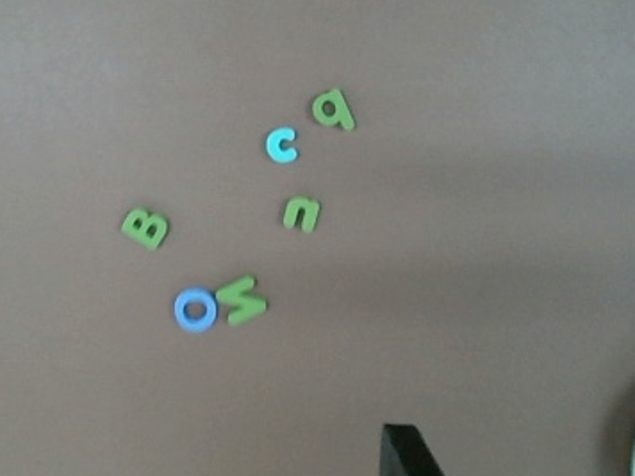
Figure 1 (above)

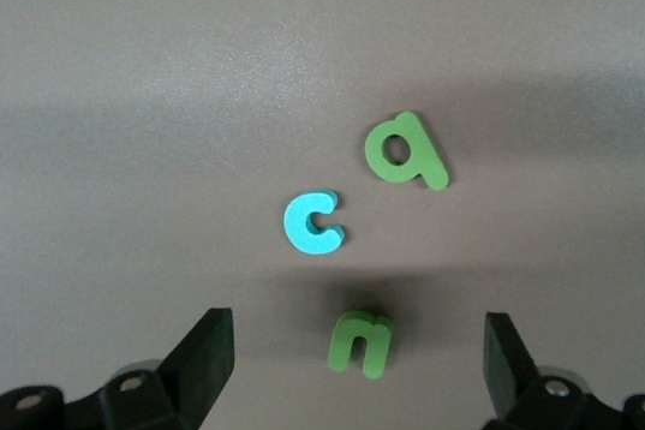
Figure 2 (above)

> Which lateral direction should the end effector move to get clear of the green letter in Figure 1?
right
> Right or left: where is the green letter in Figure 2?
right
